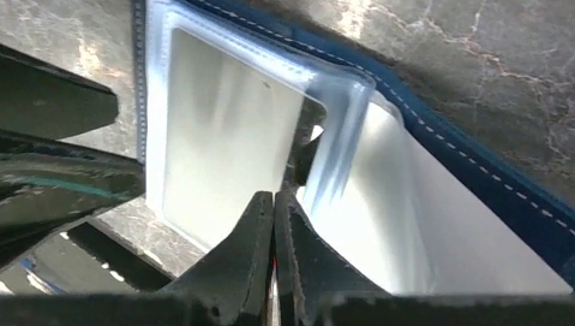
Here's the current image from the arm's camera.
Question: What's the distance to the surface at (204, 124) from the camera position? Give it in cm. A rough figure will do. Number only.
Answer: 17

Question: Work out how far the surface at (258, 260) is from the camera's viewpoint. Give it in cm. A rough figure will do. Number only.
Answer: 9

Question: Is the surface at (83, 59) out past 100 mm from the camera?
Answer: Yes.

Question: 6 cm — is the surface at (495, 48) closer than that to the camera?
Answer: No.

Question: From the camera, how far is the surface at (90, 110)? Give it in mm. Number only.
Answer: 169

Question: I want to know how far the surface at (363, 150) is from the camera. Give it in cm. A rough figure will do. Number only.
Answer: 14

